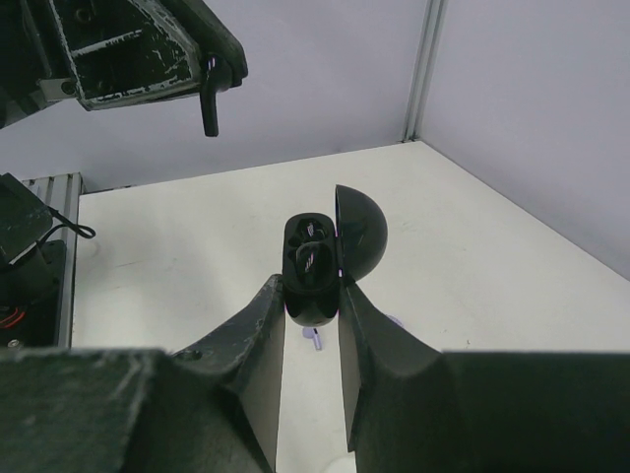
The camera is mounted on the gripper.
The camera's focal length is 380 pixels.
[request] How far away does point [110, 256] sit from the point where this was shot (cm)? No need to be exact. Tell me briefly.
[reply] Point [110, 256] lies at roughly 52 centimeters from the camera.
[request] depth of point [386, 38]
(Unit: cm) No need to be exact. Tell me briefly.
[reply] Seen from the camera, point [386, 38] lies at a depth of 78 centimeters.
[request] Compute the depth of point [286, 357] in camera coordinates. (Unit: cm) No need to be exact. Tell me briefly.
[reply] Along the camera's viewing axis, point [286, 357] is 41 centimeters out.
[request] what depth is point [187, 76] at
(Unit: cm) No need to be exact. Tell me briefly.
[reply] Point [187, 76] lies at roughly 14 centimeters from the camera.
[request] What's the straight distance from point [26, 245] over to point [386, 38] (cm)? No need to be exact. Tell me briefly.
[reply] The actual distance between point [26, 245] and point [386, 38] is close to 72 centimeters.
